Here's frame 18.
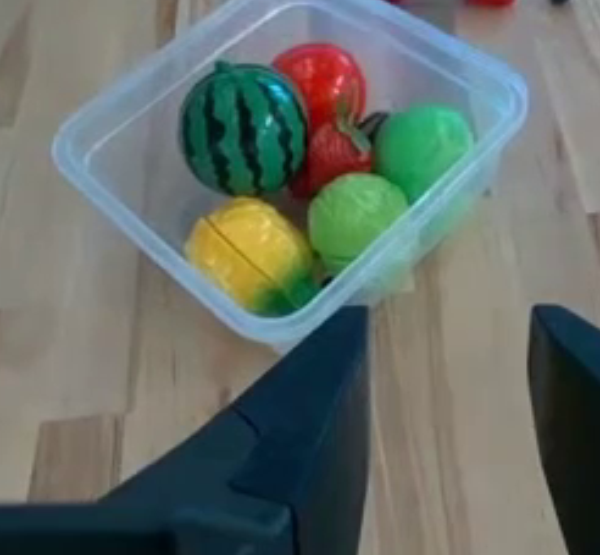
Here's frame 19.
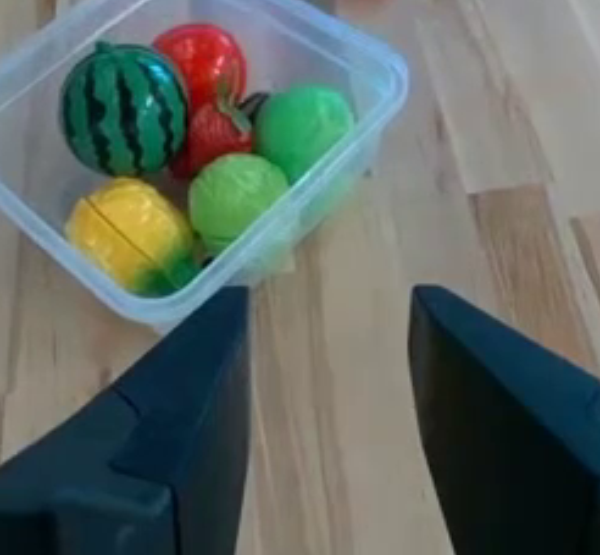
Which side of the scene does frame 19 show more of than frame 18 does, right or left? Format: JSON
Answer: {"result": "right"}
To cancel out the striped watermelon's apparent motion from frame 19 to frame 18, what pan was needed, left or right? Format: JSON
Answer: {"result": "right"}
